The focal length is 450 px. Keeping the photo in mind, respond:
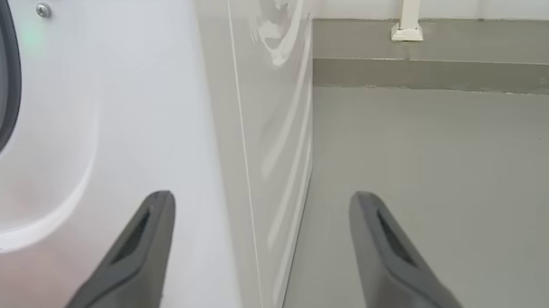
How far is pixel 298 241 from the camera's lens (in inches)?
27.64

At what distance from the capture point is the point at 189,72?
243 millimetres

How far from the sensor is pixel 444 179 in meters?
0.818

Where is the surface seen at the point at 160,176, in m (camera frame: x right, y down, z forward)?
(-0.077, 0.015, 0.292)

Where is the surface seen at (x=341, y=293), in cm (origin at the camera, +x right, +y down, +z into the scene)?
(9.2, 19.8, 62.5)

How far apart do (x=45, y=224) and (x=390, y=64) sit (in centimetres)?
89.2

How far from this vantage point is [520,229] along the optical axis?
2.326 feet

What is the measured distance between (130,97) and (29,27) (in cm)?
8.0

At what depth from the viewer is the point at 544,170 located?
2.703 feet

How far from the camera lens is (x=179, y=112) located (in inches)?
10.22

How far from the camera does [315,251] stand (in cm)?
68.7

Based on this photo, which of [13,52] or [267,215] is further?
[267,215]

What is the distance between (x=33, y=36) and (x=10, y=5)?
0.021m

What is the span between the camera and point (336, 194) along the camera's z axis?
0.791m

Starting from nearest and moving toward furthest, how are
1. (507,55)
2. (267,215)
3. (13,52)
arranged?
1. (13,52)
2. (267,215)
3. (507,55)

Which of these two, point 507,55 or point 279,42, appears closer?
point 279,42

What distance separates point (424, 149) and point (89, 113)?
738 mm

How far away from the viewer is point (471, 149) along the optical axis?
0.887 metres

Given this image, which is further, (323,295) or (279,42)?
(323,295)

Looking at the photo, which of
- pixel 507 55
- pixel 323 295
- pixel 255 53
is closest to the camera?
pixel 255 53

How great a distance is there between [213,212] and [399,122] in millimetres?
753

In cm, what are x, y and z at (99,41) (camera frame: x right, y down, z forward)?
(-9.7, -6.2, 24.0)

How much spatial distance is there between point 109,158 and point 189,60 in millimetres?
100
